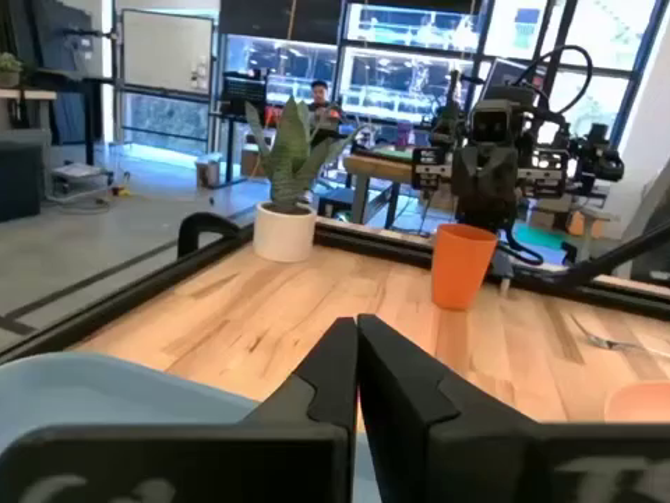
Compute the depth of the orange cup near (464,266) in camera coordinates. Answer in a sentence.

From the lens, the orange cup near (464,266) is about 57cm away.

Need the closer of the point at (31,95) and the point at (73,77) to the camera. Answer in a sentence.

Comparing the point at (31,95) and the point at (73,77), the smaller distance from the camera belongs to the point at (31,95).

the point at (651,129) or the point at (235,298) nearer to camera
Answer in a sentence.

Out of the point at (651,129) and the point at (235,298), closest to the camera is the point at (235,298).

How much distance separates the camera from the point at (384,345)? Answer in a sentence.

In this image, the depth of the point at (384,345) is roughly 9cm.

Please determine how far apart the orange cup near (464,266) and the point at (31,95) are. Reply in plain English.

Straight-line distance, the orange cup near (464,266) to the point at (31,95): 349cm.

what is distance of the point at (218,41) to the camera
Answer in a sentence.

Seen from the camera, the point at (218,41) lies at a depth of 402cm.

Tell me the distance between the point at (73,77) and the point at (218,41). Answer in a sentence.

Measured in 3D, the distance from the point at (73,77) to the point at (218,41) is 127cm.

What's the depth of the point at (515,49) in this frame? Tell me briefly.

The point at (515,49) lies at roughly 373cm from the camera.

